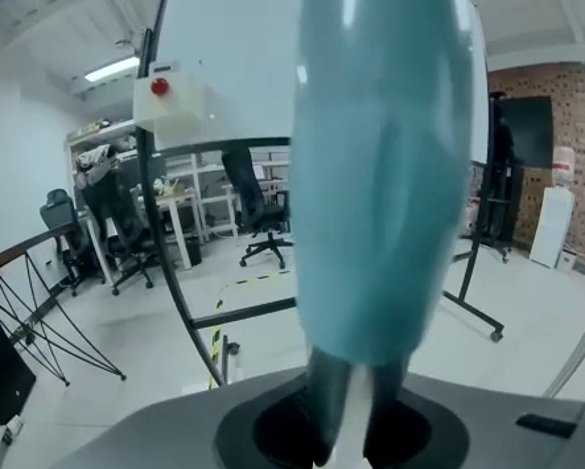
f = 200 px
[request] What is the depth value of pixel (502,371) in m?
[reply] 0.420
[request] How far does the camera sit from pixel (172,208) in m?
[reply] 1.761
[request] What is the distance between pixel (243,153) and pixel (502,371), measured point to point in m?
[reply] 2.032
[request] Can you estimate how far pixel (213,242) is from pixel (476,118) in m?
[reply] 2.884
[request] Can you measure pixel (487,138) to pixel (293,336) in m?
[reply] 1.309
[request] Going by depth from the camera, is pixel (243,153) the nearer one relative to pixel (293,336)?
[reply] no
[request] Estimate the depth separation of pixel (213,242) relative to pixel (476,118). (in m)
[reply] 2.182
[request] Depth reading at pixel (487,138) in m?
[reply] 0.592
